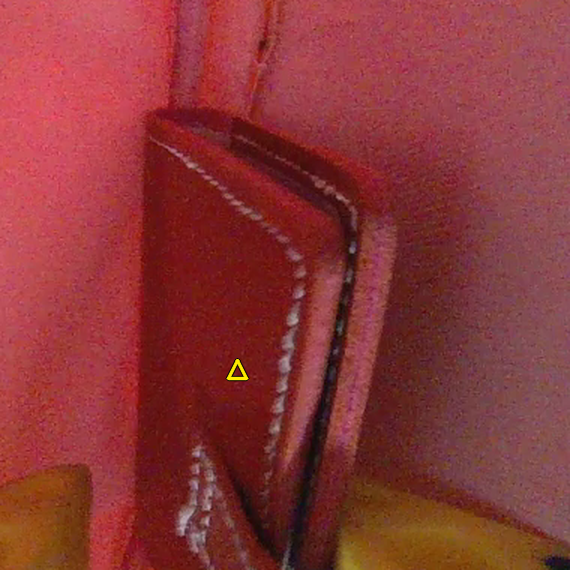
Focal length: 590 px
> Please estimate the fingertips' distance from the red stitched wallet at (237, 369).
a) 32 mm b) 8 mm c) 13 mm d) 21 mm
a) 32 mm
